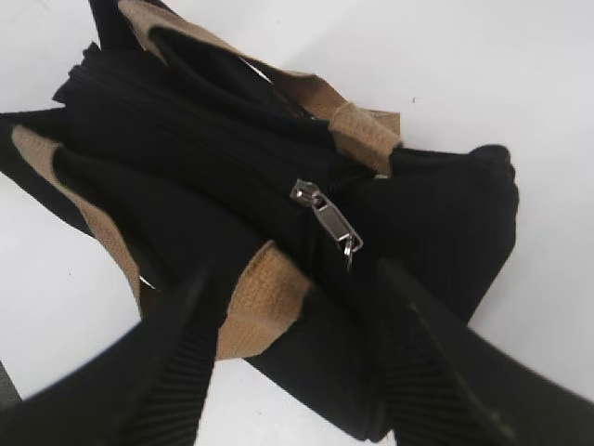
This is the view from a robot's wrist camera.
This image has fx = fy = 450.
**Question:** From the viewpoint of this shot, is the spot at (x=553, y=351) under 12 cm away? Reply YES or NO.
**Answer:** NO

**Question:** Would you say the spot at (x=10, y=71) lies more than 40 cm from where the camera is? Reply YES or NO.
**Answer:** YES

**Question:** Compute the depth of the spot at (x=221, y=381) in camera coordinates.
**Answer:** 33.6 cm

**Question:** I'm checking: the spot at (x=212, y=411) further than 20 cm from the camera? Reply YES or NO.
**Answer:** YES

**Question:** Looking at this photo, what's the depth of the spot at (x=261, y=51)?
**Answer:** 40.6 cm

